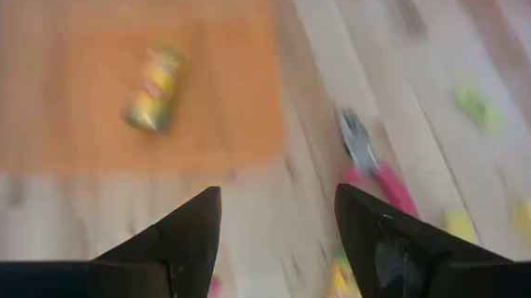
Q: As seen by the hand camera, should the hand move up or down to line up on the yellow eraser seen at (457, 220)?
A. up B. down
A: B
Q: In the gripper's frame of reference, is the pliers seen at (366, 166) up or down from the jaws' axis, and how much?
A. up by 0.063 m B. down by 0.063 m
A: B
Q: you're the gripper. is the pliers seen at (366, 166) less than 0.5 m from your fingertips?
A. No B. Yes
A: B
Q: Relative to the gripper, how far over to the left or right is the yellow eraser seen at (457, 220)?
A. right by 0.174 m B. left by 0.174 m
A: A
